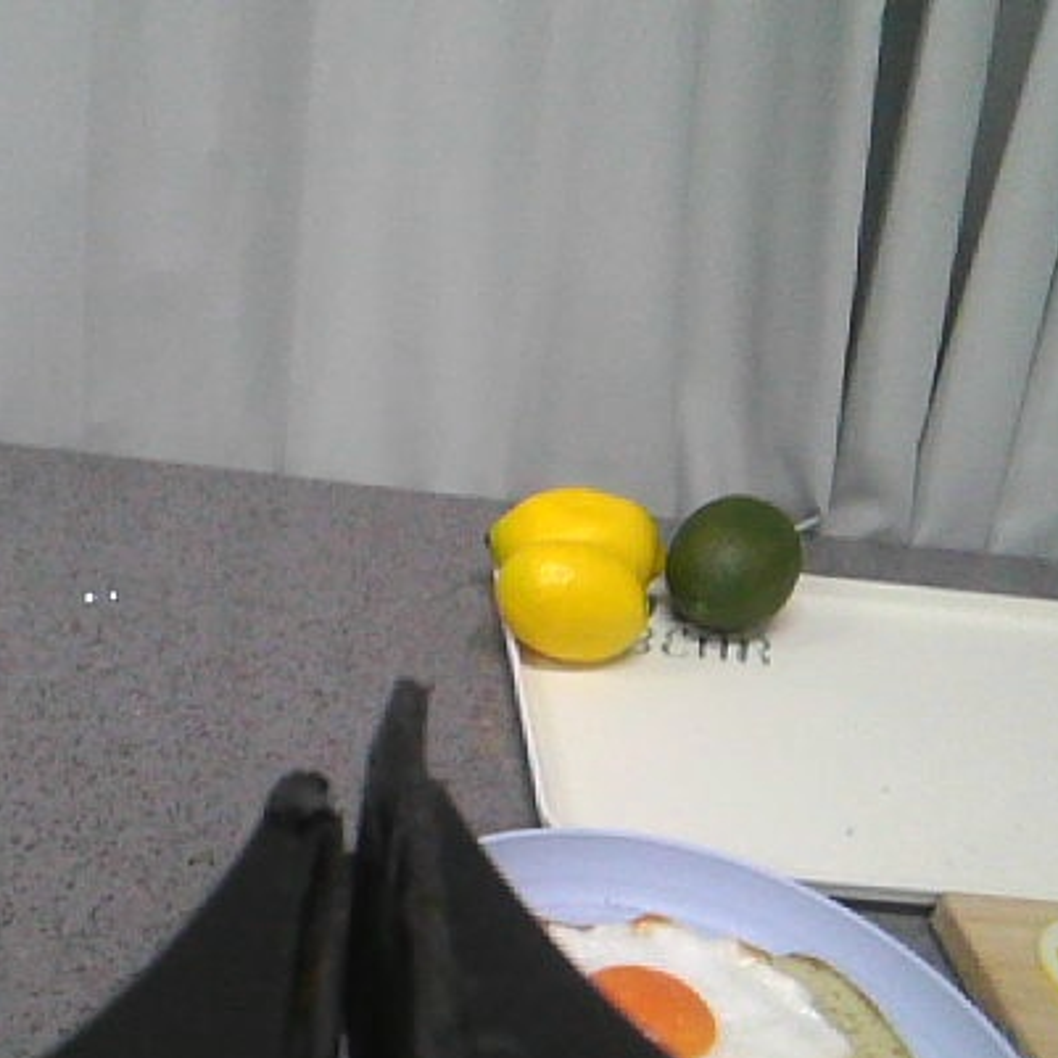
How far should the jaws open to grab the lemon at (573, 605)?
Around 0.072 m

